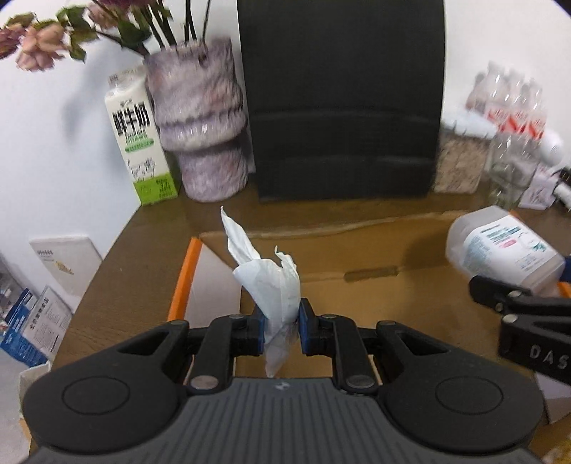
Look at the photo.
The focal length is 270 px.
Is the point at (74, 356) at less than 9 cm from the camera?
no
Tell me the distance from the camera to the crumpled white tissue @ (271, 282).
approximately 13.0 cm
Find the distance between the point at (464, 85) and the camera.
approximately 32.9 cm
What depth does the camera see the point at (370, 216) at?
approximately 34.3 cm
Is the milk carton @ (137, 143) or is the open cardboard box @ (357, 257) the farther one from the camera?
the milk carton
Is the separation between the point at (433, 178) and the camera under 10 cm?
no
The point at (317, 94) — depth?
approximately 28.8 cm
